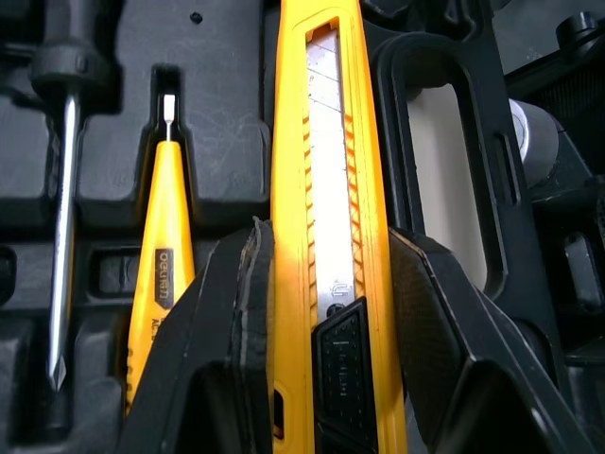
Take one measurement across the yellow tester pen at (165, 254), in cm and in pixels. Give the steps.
Real size ≈ 1.4 cm
Opposite edges: (141, 251), (193, 258)
Size in pixels = √((193 - 141)² + (258 - 251)²) = 52 px
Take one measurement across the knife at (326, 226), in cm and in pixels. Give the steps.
Real size ≈ 2.9 cm
Opposite edges: (273, 227), (387, 225)
Size in pixels = √((387 - 273)² + (227 - 225)²) = 114 px
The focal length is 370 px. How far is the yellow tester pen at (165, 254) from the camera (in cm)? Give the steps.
Distance from the camera = focal length × real size / size in pixels = 370 × 1.4 / 52 = 10.0 cm
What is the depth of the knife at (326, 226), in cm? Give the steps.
Distance from the camera = focal length × real size / size in pixels = 370 × 2.9 / 114 = 9.4 cm
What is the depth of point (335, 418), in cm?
8.3
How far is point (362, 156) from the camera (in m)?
0.101
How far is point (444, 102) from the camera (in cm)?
14.5
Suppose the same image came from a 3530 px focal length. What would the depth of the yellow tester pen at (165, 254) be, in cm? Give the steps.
Distance from the camera = focal length × real size / size in pixels = 3530 × 1.4 / 52 = 95.0 cm
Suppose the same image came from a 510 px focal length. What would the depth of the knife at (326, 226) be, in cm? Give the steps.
Distance from the camera = focal length × real size / size in pixels = 510 × 2.9 / 114 = 13.0 cm
